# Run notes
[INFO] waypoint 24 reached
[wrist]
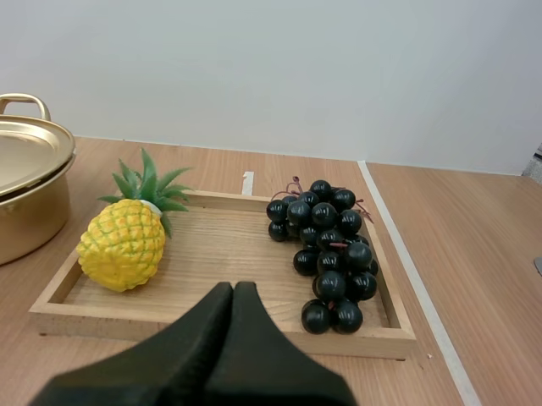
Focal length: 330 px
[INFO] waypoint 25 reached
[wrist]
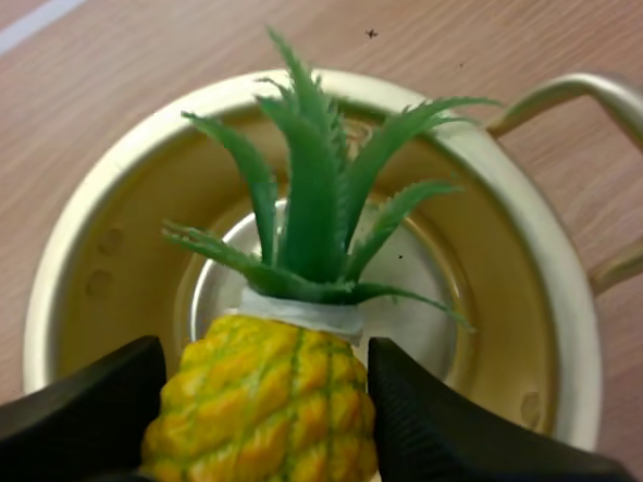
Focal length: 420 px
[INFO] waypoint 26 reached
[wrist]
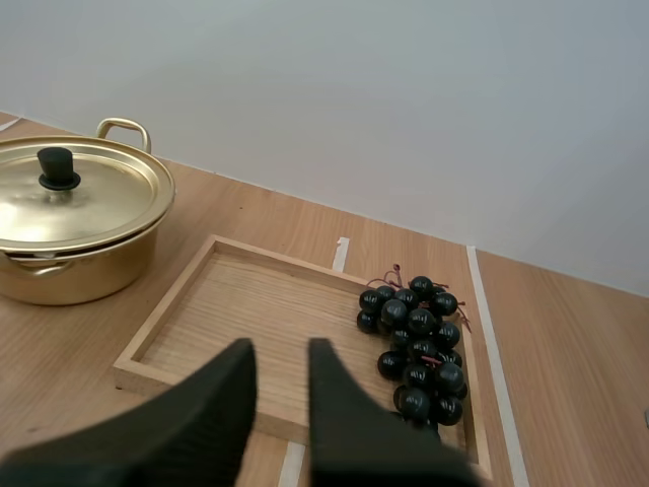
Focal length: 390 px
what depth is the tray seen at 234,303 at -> 34.4 centimetres
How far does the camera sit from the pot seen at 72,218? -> 28.7 centimetres
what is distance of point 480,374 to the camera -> 35.4 centimetres
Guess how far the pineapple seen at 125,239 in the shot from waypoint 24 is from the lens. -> 22.2 centimetres
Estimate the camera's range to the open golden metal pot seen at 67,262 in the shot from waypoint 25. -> 13.3 centimetres
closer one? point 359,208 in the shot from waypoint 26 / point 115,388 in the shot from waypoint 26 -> point 115,388 in the shot from waypoint 26
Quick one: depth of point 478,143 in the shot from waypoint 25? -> 11.4 centimetres
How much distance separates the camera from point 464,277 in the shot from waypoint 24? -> 31.5 centimetres
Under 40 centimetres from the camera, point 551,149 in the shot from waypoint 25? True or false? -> true
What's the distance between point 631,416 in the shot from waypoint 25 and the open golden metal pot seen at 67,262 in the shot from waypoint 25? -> 21.6 centimetres
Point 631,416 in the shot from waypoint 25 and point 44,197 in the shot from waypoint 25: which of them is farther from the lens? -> point 44,197 in the shot from waypoint 25
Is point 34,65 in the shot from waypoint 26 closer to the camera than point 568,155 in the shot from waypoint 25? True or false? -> false
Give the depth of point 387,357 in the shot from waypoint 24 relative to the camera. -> 23.7 centimetres
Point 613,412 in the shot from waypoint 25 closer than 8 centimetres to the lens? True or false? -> false
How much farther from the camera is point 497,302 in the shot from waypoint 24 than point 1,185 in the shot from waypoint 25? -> 7.6 centimetres
